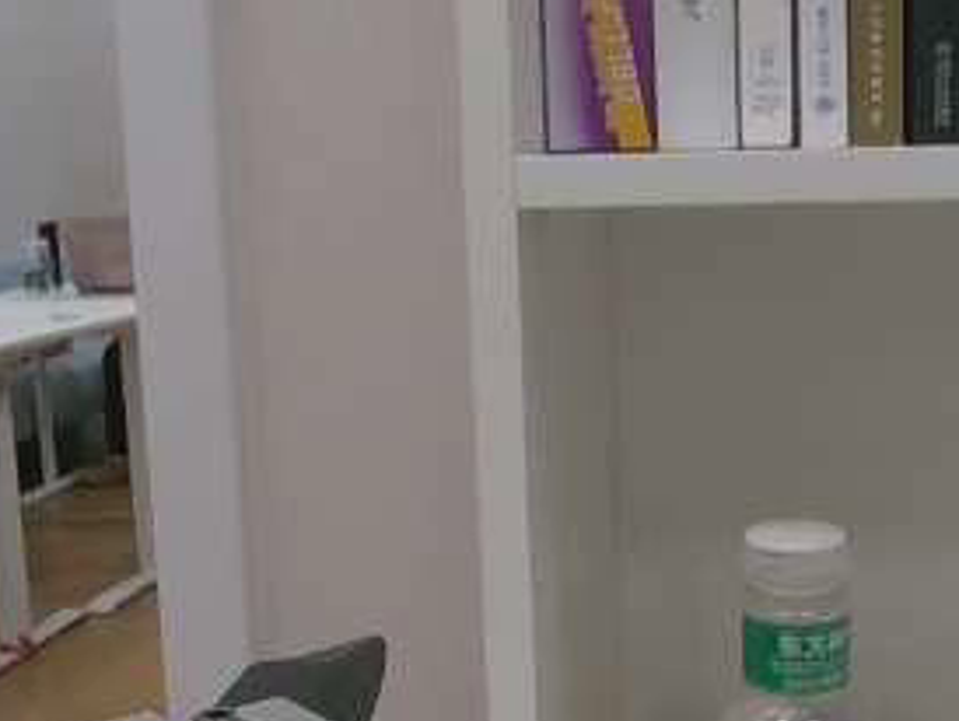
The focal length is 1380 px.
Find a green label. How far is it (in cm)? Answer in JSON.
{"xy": [799, 659], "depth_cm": 50.2}
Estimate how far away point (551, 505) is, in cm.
53.0
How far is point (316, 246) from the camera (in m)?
0.74
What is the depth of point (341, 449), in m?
0.75
